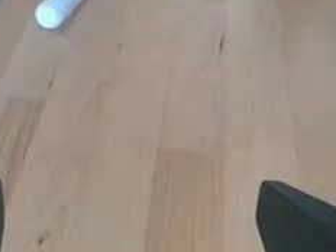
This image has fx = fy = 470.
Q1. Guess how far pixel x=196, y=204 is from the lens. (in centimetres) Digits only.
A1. 30.6

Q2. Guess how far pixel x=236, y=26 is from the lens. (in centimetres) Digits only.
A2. 43.9

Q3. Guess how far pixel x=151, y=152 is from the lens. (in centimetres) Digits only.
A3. 33.5

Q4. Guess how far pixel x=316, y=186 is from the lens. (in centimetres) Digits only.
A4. 31.8

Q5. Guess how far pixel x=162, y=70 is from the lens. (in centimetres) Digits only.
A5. 39.7

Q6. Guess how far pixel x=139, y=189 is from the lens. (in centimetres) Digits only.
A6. 31.3

